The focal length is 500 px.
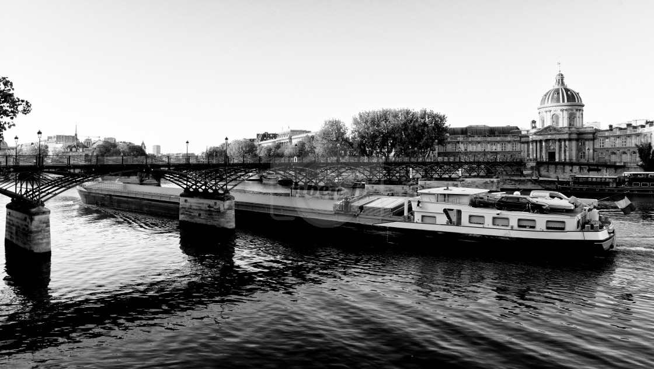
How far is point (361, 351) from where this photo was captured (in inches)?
801

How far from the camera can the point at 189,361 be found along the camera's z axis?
1952cm

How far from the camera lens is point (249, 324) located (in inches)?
933

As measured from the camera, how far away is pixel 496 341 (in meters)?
21.4

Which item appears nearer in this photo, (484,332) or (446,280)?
(484,332)

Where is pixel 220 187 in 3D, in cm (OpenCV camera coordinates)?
(-1181, 29, 5531)

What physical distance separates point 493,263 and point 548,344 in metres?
15.2

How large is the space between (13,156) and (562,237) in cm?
4427

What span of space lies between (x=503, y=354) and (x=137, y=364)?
565 inches

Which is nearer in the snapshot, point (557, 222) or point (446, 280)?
point (446, 280)

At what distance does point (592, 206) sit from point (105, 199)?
214ft

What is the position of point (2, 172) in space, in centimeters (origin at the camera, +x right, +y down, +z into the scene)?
(-2606, -96, 4003)

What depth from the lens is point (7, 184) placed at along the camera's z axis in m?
46.0

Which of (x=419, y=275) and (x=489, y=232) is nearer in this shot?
(x=419, y=275)

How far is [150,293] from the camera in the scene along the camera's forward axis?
1118 inches

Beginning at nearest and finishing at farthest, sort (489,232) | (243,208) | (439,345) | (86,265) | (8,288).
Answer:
(439,345)
(8,288)
(86,265)
(489,232)
(243,208)

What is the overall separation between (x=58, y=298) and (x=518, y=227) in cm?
3341

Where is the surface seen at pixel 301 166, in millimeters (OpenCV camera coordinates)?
(-3944, -2765, 77500)

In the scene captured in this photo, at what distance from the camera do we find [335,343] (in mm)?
21156

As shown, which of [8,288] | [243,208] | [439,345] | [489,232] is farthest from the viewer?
[243,208]

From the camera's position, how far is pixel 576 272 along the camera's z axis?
32750mm

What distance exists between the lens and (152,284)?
99.7ft

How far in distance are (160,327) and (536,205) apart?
31.5 meters
